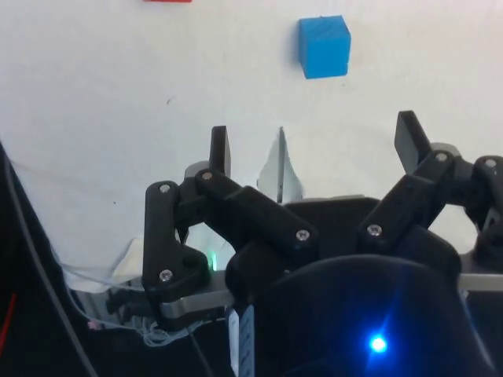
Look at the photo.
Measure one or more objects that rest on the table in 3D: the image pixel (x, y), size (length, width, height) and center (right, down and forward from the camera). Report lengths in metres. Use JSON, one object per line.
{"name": "blue cube", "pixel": [324, 42], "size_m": [0.052, 0.047, 0.052], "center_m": [0.080, -0.164, 0.555]}

